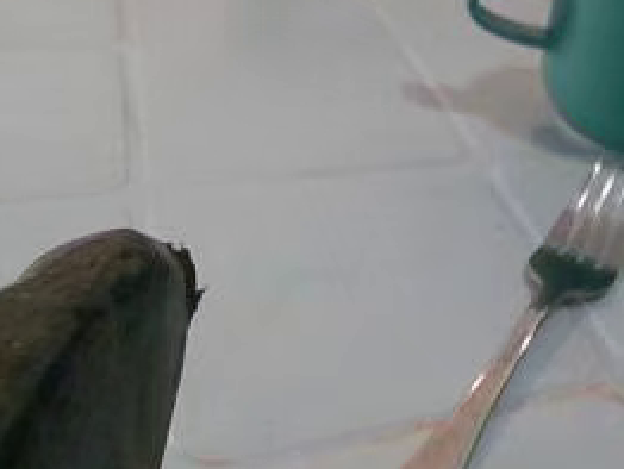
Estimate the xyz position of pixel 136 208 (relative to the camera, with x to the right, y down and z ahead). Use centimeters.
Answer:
(-4.6, -0.7, 26.3)

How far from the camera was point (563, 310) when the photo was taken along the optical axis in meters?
0.239

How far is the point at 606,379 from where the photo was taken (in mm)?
216

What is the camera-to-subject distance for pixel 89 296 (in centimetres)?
8.0

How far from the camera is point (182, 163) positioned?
0.288 metres

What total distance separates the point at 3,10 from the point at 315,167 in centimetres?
15.9

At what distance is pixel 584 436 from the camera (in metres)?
0.199

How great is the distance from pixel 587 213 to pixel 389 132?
0.077 meters

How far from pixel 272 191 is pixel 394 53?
131 millimetres

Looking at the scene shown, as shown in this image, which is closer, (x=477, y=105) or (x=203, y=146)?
(x=203, y=146)

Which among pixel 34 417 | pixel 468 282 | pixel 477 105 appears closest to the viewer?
pixel 34 417

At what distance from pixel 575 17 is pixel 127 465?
25.8 cm

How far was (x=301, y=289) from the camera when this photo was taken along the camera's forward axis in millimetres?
237

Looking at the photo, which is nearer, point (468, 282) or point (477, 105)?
point (468, 282)

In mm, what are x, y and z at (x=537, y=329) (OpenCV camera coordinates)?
(55, 23, 230)

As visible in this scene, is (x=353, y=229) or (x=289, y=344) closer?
(x=289, y=344)

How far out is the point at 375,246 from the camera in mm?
257

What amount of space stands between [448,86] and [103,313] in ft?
0.971

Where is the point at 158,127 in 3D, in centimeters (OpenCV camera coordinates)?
(-4.7, -3.3, 30.6)

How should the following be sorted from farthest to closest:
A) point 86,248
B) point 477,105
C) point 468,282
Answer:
point 477,105 > point 468,282 > point 86,248

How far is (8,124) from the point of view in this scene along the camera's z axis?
29.8 centimetres

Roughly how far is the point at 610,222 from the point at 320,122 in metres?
0.105

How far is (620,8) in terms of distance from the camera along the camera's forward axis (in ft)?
0.945
